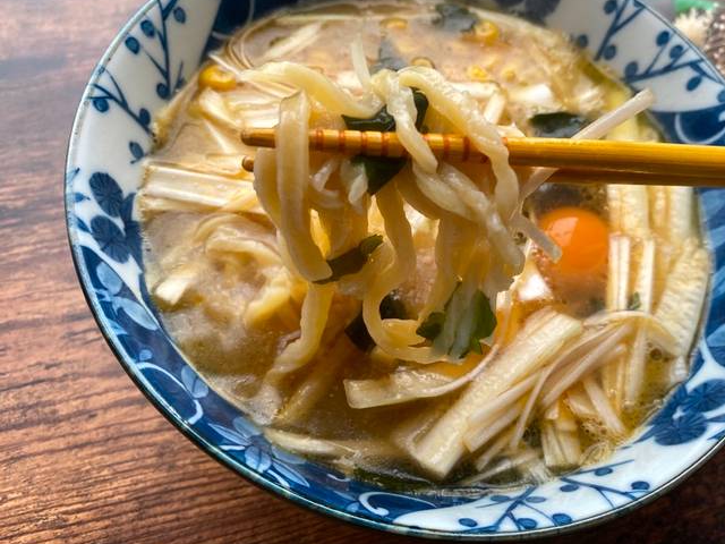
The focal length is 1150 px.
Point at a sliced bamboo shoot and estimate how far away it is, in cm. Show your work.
Position in the image: (493, 385)
Edge pixels: (420, 462), (563, 315)
Size in pixels = sqrt((563 - 420)^2 + (462 - 315)^2) = 205 px
Real size: about 5.6 cm
Depth = focal length * real size / size in pixels = 1150 * 5.6 / 205 = 31.4 cm
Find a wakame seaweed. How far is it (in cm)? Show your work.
Position in the image: (383, 124)
Edge pixels: (366, 188), (414, 90)
Size in pixels = sqrt((414 - 366)^2 + (188 - 90)^2) = 109 px
Real size: about 2.5 cm
Depth = focal length * real size / size in pixels = 1150 * 2.5 / 109 = 26.4 cm
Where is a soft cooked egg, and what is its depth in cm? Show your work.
Position in the image: (576, 252)
Edge pixels: (571, 206), (581, 299)
Size in pixels = sqrt((581 - 571)^2 + (299 - 206)^2) = 94 px
Real size: about 2.9 cm
Depth = focal length * real size / size in pixels = 1150 * 2.9 / 94 = 35.5 cm
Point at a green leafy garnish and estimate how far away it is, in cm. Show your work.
Position in the image: (460, 324)
Edge pixels: (431, 340), (489, 307)
Size in pixels = sqrt((489 - 431)^2 + (340 - 307)^2) = 67 px
Real size: about 1.7 cm
Depth = focal length * real size / size in pixels = 1150 * 1.7 / 67 = 29.2 cm
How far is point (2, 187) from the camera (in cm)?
34.5
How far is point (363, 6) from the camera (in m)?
0.405
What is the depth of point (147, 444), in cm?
30.5
